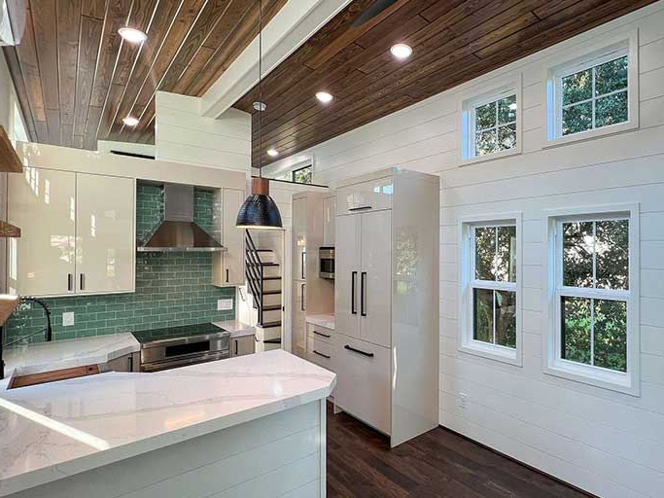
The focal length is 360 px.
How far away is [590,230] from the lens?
8.92 ft

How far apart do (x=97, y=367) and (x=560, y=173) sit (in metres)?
3.76

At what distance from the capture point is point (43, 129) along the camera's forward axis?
4.61 metres

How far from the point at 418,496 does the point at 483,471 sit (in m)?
0.66

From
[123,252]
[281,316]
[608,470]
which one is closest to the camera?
[608,470]

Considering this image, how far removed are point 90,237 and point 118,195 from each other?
16.5 inches

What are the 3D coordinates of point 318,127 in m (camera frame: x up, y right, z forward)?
(1.57, -0.18, 4.61)

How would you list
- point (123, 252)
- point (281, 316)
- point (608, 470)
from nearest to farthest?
point (608, 470) < point (123, 252) < point (281, 316)

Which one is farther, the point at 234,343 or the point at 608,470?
the point at 234,343

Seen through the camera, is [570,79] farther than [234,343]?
No

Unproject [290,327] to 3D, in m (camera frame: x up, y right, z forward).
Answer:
(-1.03, -0.56, 4.67)

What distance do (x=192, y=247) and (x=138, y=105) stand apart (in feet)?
5.75

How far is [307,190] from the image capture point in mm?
4805

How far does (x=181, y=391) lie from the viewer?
1.75 m

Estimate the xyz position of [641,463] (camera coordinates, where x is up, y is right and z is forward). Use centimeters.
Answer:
(-139, 201, 238)

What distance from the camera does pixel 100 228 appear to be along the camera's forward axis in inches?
118

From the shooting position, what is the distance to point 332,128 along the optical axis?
4.66 meters

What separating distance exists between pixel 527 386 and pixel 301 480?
2.06 meters

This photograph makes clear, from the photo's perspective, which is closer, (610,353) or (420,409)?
(610,353)

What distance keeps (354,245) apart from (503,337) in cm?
159

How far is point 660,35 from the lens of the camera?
7.60ft

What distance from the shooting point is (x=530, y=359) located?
293 centimetres

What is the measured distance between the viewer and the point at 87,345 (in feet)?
9.52
